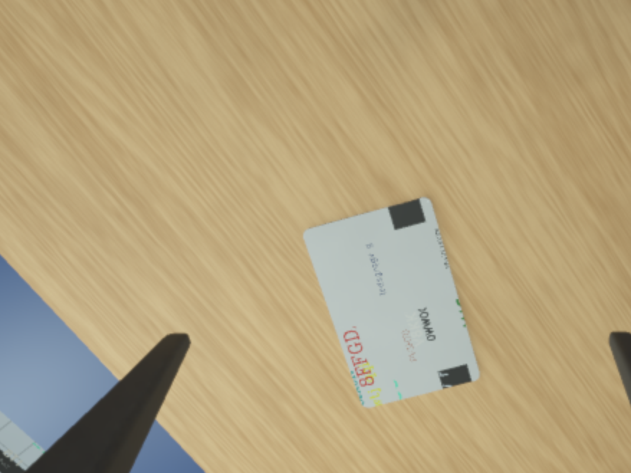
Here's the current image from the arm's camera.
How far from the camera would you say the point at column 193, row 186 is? roughly 23.7cm
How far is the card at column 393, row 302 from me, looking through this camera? roughly 23.7cm
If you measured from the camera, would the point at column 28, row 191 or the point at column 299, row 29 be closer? the point at column 299, row 29
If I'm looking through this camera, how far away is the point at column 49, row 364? roughly 27.3cm
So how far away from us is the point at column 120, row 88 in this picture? roughly 22.9cm
